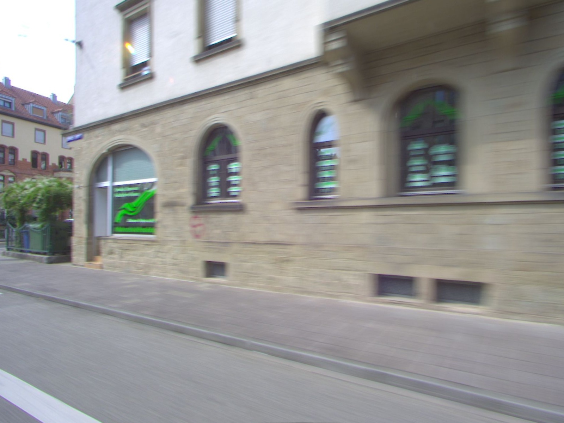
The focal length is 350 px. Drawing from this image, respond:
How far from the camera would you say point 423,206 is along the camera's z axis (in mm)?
5655

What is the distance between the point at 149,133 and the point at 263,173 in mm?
4343

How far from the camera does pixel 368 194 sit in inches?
246

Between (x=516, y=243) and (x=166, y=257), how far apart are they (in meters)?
7.97

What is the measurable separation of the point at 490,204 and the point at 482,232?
1.36 feet

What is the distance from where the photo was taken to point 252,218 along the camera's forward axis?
7.80m

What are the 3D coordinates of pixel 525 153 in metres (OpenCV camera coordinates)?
(3.55, -0.81, 4.87)

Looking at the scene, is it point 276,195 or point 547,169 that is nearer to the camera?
point 547,169

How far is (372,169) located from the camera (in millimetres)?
6204

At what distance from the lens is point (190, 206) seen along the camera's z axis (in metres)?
8.92

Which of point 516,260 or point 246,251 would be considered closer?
point 516,260

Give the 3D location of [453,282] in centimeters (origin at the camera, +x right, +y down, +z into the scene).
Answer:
(282, 112, 552)

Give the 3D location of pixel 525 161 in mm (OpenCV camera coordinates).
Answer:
(3556, -703, 4889)

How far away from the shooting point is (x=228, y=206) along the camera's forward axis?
26.6ft

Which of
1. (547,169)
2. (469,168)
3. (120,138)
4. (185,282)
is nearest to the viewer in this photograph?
(547,169)

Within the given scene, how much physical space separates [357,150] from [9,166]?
51340mm

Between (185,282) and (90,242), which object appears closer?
(185,282)

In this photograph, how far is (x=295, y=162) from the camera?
718cm

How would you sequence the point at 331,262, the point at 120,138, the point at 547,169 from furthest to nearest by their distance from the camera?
the point at 120,138 > the point at 331,262 > the point at 547,169

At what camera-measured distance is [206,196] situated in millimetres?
9266

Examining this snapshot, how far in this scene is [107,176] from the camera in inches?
461

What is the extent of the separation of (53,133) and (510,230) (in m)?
56.8

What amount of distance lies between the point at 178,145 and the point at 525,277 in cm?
813
